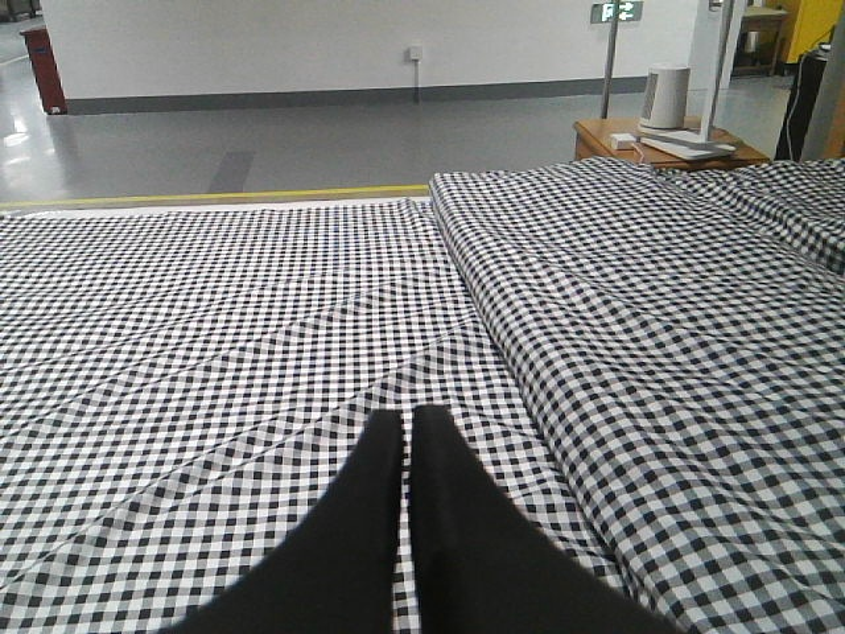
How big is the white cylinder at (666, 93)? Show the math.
Actual span: about 18.2 cm
Endpoints: (661, 129), (671, 64)
Span in the image = sqrt((671 - 661)^2 + (129 - 64)^2) = 66 px
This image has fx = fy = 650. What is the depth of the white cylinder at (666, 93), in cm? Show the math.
Depth = focal length * actual span / span in the image = 650 * 18.2 / 66 = 179.2 cm
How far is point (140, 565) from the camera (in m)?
0.629
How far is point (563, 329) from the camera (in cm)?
84.7
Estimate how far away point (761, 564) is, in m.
0.513
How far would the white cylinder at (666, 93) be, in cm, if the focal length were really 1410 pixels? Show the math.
Depth = focal length * actual span / span in the image = 1410 * 18.2 / 66 = 388.8 cm
